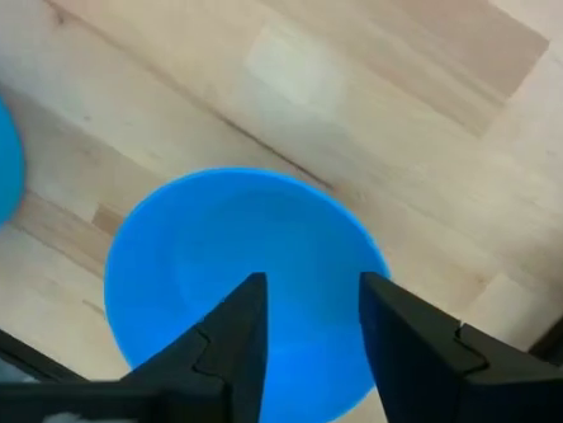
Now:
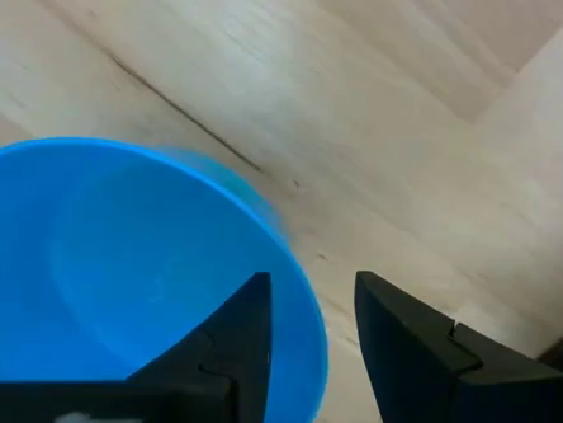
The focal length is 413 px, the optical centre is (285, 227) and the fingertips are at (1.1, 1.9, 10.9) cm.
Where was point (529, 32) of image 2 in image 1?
[513, 69]
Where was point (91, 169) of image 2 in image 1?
[210, 197]
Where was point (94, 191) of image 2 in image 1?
[210, 213]
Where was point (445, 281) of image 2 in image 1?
[479, 259]
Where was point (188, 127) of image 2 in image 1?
[276, 161]
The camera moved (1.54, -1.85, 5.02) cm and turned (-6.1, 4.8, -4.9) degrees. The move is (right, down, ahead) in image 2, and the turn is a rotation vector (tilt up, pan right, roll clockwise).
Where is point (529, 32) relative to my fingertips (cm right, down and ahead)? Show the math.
In image 1: (513, 69)
Lens distortion: small
With the camera's turn undone = (513, 69) rotated by (6.1, -4.8, 4.9) degrees = (493, 44)
Disparity in x = 493 - 529 = -36 px
Pixels from centre = 493 - 285 = 208 px
Depth = (focal length · move right - pixels from centre · move ahead) / disparity = (413 · 1.54 - 208 · 5.02) / (-36) = (636.02 - 1044.16) / (-36) = -408.14 / (-36) = 11.3 cm
Right of the camera = (x - centre x) · depth / focal length = (529 - 285) · 11.3 / 413 = 6.7 cm
Down from the camera = (y - centre y) · depth / focal length = (32 - 227) · 11.3 / 413 = -5.3 cm
From the fingertips = (right, down, depth) - fingertips = (6.7, -5.3, 11.3) - (1.1, 1.9, 10.9) = (5.6, -7.2, 0.4) cm
Would the fingertips close on that exact spot? no
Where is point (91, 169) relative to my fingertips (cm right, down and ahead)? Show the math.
In image 1: (210, 197)
Lens distortion: small
With the camera's turn undone = (210, 197) rotated by (6.1, -4.8, 4.9) degrees = (177, 143)
Disparity in x = 177 - 91 = 86 px
Pixels from centre = 177 - 285 = -108 px
Depth = (focal length · move right - pixels from centre · move ahead) / disparity = (413 · 1.54 - (-108) · 5.02) / 86 = (636.02 - (-542.16)) / 86 = 1178.18 / 86 = 13.7 cm
Right of the camera = (x - centre x) · depth / focal length = (91 - 285) · 13.7 / 413 = -6.4 cm
Down from the camera = (y - centre y) · depth / focal length = (169 - 227) · 13.7 / 413 = -1.9 cm
From the fingertips = (right, down, depth) - fingertips = (-6.4, -1.9, 13.7) - (1.1, 1.9, 10.9) = (-7.5, -3.8, 2.8) cm
Would the fingertips close on that exact spot? no
